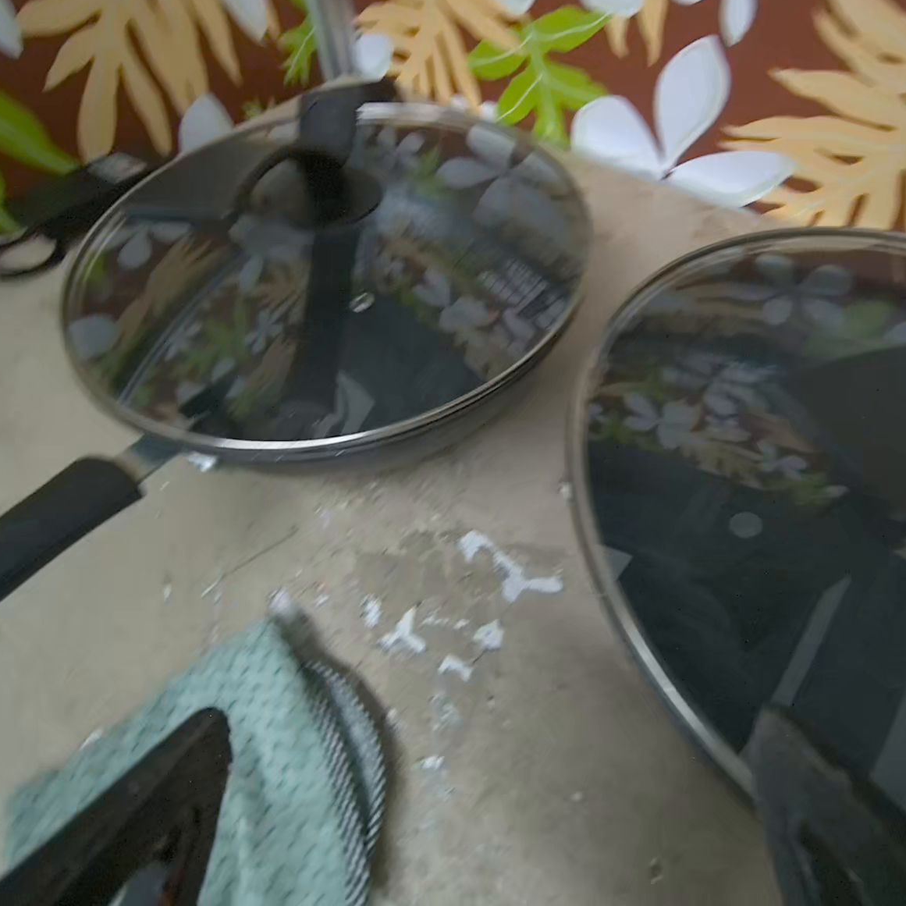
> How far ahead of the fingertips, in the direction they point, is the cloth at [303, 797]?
76 millimetres.
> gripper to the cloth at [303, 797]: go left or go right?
Left.
